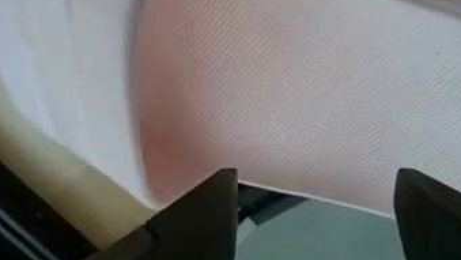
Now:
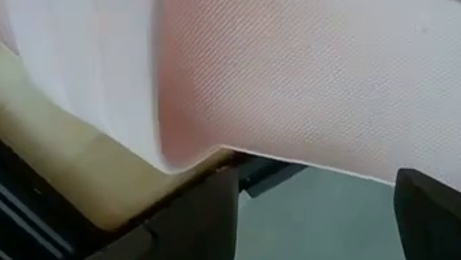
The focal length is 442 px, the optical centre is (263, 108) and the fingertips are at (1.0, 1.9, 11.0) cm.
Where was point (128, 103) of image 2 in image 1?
[106, 128]
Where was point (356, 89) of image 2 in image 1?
[363, 117]
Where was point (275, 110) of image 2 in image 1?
[273, 141]
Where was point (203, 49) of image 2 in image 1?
[195, 75]
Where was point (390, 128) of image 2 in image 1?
[401, 160]
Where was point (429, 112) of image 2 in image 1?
[444, 143]
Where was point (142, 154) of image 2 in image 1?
[125, 185]
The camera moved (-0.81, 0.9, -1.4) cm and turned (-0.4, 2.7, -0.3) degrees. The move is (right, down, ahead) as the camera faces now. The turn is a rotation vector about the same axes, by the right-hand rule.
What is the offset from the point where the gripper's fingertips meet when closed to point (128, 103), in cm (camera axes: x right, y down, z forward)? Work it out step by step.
Match in image 1: (106, 128)
Lens distortion: small
With the camera's turn undone = (106, 128) rotated by (0.4, -2.7, 0.3) degrees = (82, 124)
Parallax in x = 82 - 128 = -46 px
Pixels from centre = 82 - 263 = -181 px
Depth = (focal length * move right - pixels from centre * move ahead) / parallax = (442 * (-0.81) - (-181) * (-1.4)) / (-46) = (-358.02 - 253.4) / (-46) = -611.42 / (-46) = 13.3 cm
Right of the camera = (x - centre x) * depth / focal length = (128 - 263) * 13.3 / 442 = -4.1 cm
Down from the camera = (y - centre y) * depth / focal length = (103 - 108) * 13.3 / 442 = -0.2 cm
Offset = (right, down, depth) - fingertips = (-4.1, -0.2, 13.3) - (1.0, 1.9, 11.0) = (-5.1, -2.1, 2.3) cm
Would closing now pinch that exact spot? no
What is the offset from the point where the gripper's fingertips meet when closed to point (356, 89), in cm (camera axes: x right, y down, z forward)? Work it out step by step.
Match in image 1: (363, 117)
Lens distortion: small
With the camera's turn undone = (363, 117) rotated by (0.4, -2.7, 0.3) degrees = (341, 114)
Parallax in y = 114 - 89 = 25 px
Pixels from centre = 114 - 108 = 6 px
Depth = (focal length * move down - pixels from centre * move ahead) / parallax = (442 * 0.9 - 6 * (-1.4)) / 25 = (397.8 - (-8.4)) / 25 = 406.2 / 25 = 16.2 cm
Right of the camera = (x - centre x) * depth / focal length = (356 - 263) * 16.2 / 442 = 3.4 cm
Down from the camera = (y - centre y) * depth / focal length = (89 - 108) * 16.2 / 442 = -0.7 cm
Offset = (right, down, depth) - fingertips = (3.4, -0.7, 16.2) - (1.0, 1.9, 11.0) = (2.4, -2.6, 5.2) cm
Would closing now pinch that exact spot? no
